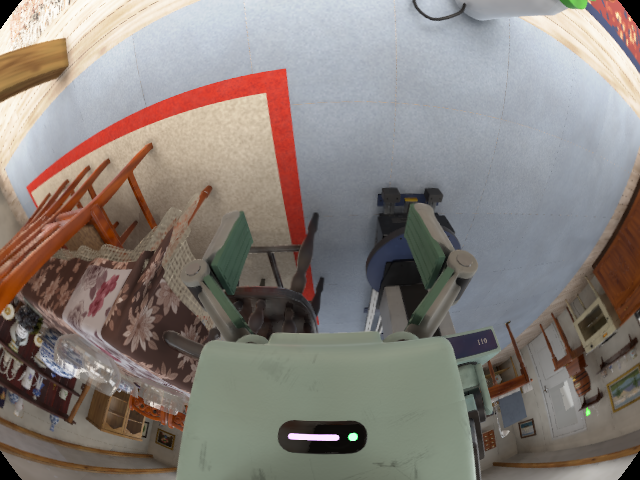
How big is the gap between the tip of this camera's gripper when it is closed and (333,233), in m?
0.976

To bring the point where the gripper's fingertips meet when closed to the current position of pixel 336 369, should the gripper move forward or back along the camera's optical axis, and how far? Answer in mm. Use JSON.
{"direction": "back", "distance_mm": 87}

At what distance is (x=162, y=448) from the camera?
8.278ft

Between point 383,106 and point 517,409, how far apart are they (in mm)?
2789

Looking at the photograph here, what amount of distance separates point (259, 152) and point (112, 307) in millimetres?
734

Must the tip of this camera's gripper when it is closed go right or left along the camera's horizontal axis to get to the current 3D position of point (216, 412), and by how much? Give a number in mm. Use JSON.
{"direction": "left", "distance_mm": 29}

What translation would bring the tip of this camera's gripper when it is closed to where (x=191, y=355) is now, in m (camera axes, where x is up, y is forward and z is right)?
(-0.300, 0.329, -0.326)

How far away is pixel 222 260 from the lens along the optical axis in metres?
0.103

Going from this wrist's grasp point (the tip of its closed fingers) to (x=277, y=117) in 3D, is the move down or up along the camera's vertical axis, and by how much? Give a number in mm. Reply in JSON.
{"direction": "up", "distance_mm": 435}

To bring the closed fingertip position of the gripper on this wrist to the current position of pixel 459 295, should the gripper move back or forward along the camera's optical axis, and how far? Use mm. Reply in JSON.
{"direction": "back", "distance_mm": 43}

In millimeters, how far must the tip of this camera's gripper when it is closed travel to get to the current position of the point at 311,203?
878

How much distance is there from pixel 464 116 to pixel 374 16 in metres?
0.508

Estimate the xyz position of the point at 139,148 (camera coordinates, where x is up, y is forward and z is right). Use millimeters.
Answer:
(426, 783, -840)

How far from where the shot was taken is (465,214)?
1.008 meters

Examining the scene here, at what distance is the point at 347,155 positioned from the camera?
2.788 ft

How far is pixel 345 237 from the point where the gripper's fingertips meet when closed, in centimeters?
99.7

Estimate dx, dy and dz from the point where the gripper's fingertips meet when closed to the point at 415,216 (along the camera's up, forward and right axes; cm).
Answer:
(0.2, -1.8, 4.8)

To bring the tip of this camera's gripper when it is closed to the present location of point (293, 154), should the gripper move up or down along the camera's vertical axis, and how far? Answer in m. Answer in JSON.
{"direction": "up", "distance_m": 0.321}

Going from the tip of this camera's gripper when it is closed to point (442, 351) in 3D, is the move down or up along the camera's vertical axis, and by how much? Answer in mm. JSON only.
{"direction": "down", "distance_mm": 39}

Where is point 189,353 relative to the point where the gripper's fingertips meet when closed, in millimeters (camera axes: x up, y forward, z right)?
(-292, 325, -328)
